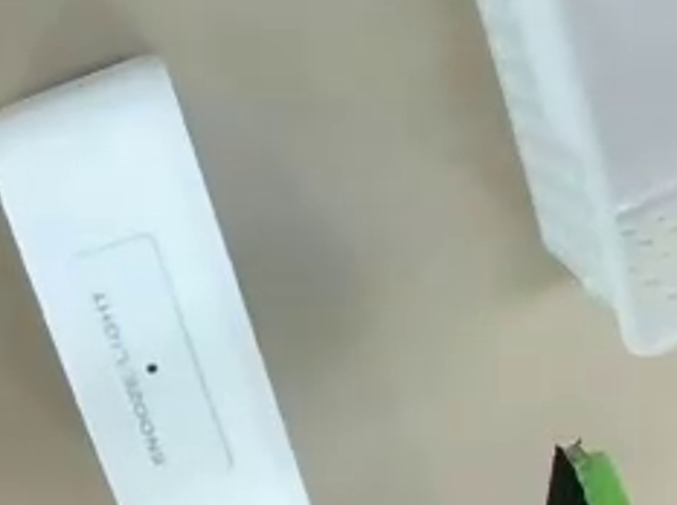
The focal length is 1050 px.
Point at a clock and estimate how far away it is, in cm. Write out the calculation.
Location: (146, 320)
Endpoints: (59, 355), (243, 294)
Size in the image = sqrt((243 - 59)^2 + (355 - 294)^2) = 194 px
Physical size: about 4.7 cm
Distance = focal length * physical size / size in the image = 1050 * 4.7 / 194 = 25.4 cm
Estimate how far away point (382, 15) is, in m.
0.32
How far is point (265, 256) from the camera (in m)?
0.33
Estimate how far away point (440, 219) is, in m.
0.33
